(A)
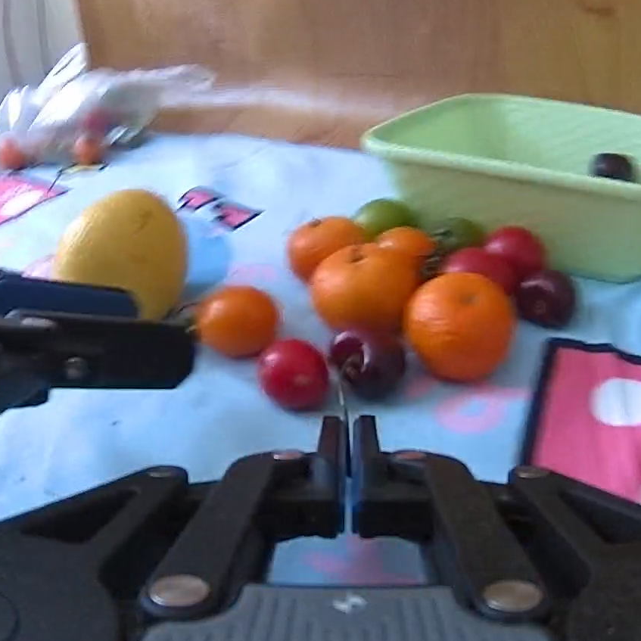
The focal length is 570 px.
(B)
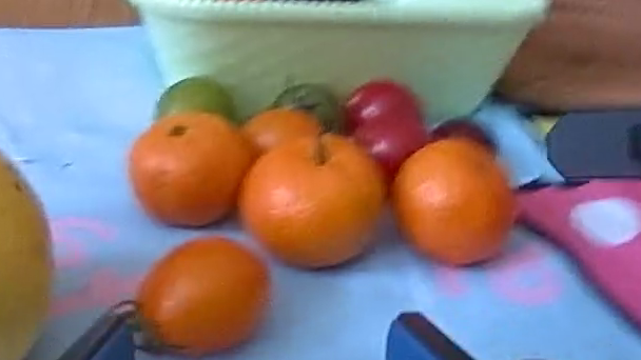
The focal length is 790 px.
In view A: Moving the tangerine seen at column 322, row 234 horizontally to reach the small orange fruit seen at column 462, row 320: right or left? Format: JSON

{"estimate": "right"}

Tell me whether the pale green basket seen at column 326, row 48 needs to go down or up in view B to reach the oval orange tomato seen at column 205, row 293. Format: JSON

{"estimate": "down"}

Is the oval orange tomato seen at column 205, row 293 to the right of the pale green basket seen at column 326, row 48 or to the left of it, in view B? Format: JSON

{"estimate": "left"}

